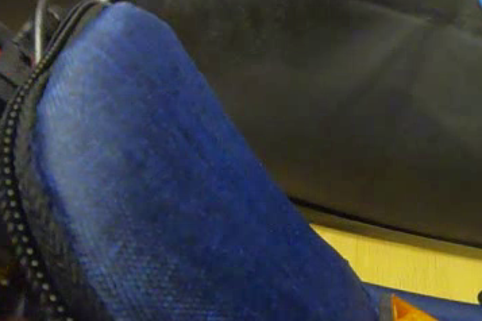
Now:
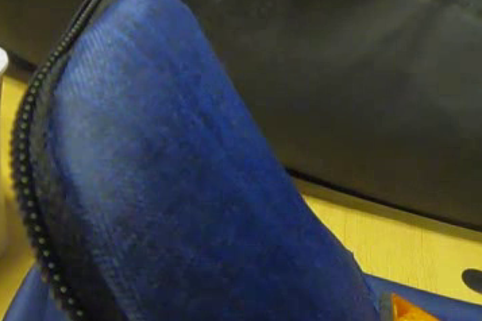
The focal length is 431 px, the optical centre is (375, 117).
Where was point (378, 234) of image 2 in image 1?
[390, 257]
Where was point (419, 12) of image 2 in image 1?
[415, 34]
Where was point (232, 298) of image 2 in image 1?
on the gripper
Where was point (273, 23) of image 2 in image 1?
[269, 54]
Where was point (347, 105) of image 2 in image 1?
[351, 132]
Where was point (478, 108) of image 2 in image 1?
out of view
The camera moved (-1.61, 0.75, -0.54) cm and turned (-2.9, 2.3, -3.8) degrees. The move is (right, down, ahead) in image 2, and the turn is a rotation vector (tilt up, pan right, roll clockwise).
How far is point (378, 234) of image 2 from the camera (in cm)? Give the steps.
In image 1: (390, 257)
Lens distortion: too large to triangulate
Estimated depth ≈ 56.8 cm
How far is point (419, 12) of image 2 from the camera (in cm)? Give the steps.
In image 1: (415, 34)
Lens distortion: too large to triangulate
Estimated depth ≈ 46.6 cm
